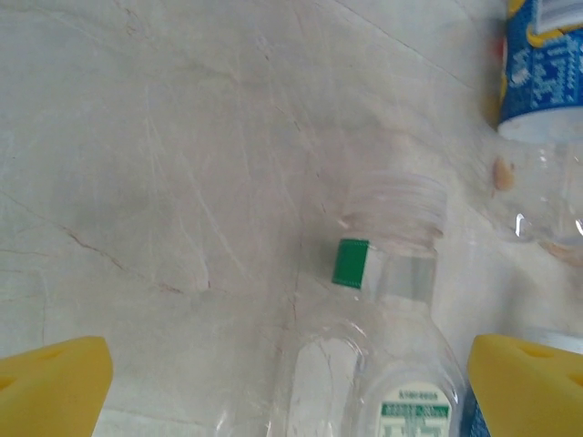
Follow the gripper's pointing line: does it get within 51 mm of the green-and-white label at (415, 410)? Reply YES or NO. NO
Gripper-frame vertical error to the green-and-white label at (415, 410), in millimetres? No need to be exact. down by 57 mm
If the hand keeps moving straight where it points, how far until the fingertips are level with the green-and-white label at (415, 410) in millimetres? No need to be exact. about 25 mm
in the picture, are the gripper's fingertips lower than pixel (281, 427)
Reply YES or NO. NO
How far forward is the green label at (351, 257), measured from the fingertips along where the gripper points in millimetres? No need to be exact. about 67 mm
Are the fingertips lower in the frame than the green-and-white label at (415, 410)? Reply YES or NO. NO
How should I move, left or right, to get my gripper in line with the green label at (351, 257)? right
